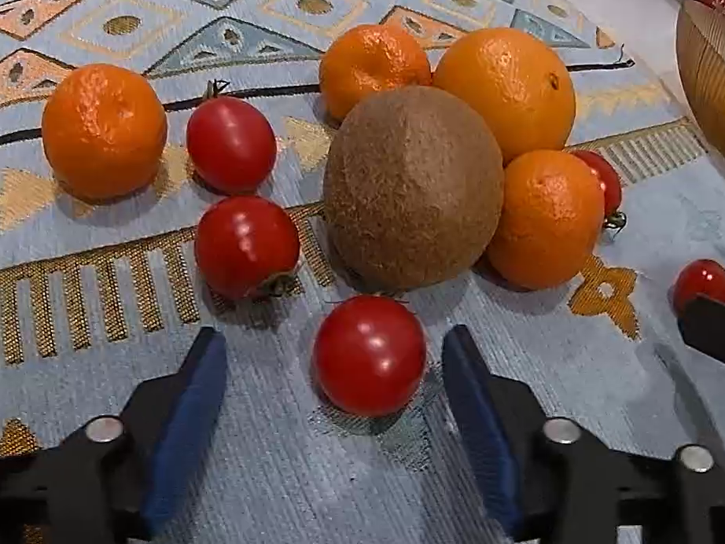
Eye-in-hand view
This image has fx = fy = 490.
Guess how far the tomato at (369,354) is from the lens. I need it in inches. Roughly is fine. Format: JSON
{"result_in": 4}
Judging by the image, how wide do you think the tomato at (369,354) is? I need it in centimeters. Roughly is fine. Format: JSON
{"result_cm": 3}
